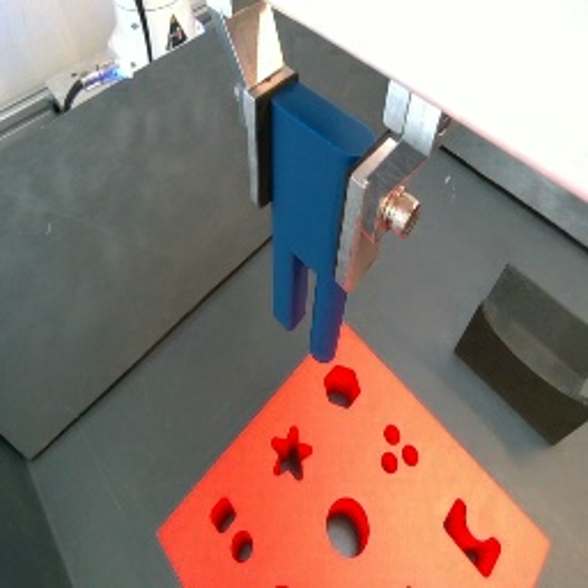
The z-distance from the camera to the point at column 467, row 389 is 40.2 centimeters.
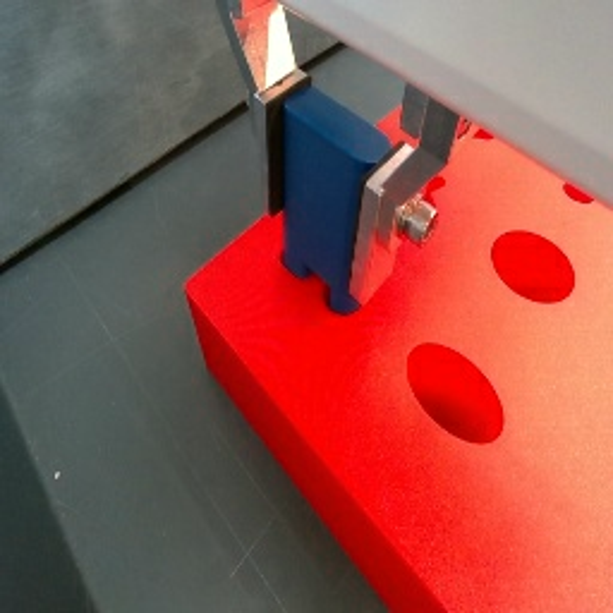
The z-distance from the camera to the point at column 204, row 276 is 17.2 centimeters.
